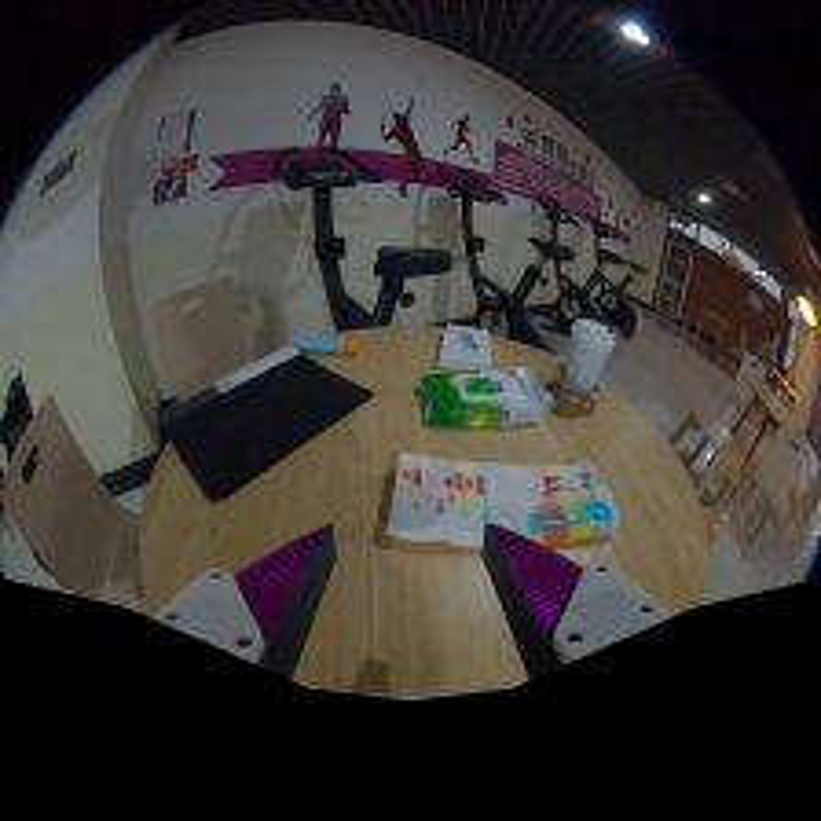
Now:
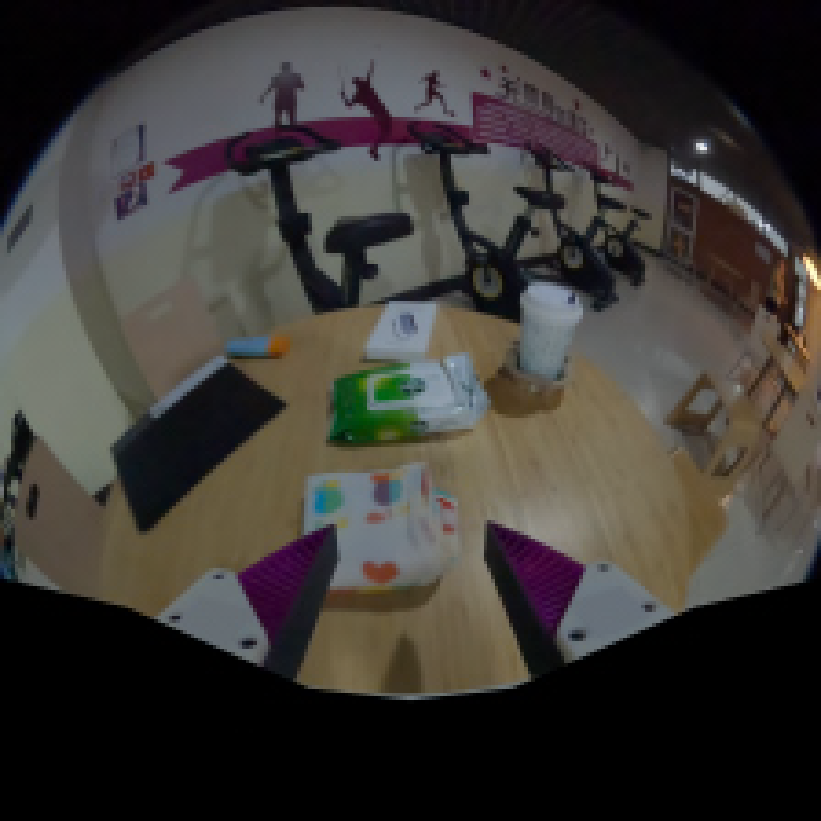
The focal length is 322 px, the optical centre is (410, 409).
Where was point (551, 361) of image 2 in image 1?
[591, 377]
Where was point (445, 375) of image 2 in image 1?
[515, 380]
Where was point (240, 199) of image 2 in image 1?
[274, 213]
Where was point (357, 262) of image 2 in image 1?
[396, 290]
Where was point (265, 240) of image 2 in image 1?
[292, 259]
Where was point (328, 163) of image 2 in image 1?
[361, 193]
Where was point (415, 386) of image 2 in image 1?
[496, 386]
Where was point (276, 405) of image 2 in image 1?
[363, 393]
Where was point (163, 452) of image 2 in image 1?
[238, 423]
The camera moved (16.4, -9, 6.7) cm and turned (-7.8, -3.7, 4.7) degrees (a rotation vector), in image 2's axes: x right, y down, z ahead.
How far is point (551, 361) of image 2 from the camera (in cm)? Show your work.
Same point in image 1: (591, 377)
Lens distortion: too large to triangulate
Depth by eye ≈ 43.8 cm
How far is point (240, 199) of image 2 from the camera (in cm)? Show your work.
Same point in image 1: (274, 213)
Lens distortion: too large to triangulate
Depth by eye ≈ 132.1 cm
